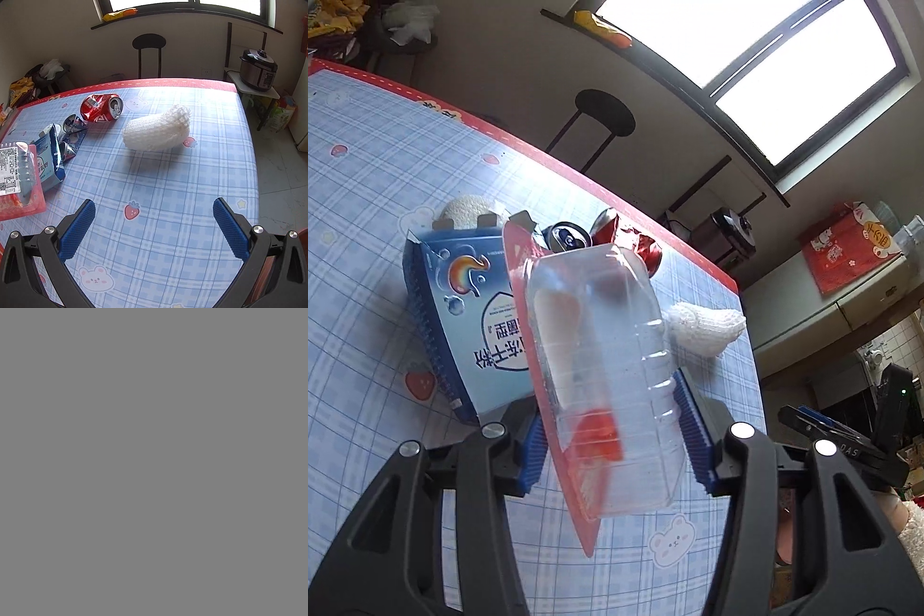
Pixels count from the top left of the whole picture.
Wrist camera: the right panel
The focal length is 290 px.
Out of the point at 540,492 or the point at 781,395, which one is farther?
the point at 781,395

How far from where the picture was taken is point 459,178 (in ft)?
0.964

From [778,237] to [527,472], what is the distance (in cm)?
193.1

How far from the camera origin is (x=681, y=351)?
38.8 cm

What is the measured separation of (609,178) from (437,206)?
3.832ft

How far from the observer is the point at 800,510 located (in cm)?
5.4

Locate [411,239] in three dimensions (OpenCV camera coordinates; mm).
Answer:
(-156, -51, 178)

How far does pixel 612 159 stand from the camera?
1209mm

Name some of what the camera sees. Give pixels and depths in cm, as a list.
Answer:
- blue carton (465, 304): 18.9 cm
- crushed silver can (569, 234): 31.6 cm
- crushed red can (631, 237): 38.6 cm

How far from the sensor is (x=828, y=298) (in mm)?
1301

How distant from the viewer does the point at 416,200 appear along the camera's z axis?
0.796ft

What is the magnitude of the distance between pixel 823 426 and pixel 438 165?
503mm

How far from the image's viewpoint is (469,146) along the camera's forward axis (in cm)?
33.2

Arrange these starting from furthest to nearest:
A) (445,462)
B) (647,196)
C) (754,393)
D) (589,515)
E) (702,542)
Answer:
(647,196) > (754,393) > (702,542) > (589,515) > (445,462)

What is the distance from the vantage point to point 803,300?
143.2 cm

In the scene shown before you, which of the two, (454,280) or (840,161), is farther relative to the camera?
(840,161)

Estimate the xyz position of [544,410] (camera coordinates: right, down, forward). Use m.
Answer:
(-0.023, 0.033, 0.088)

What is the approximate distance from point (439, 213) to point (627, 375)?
27.6 centimetres
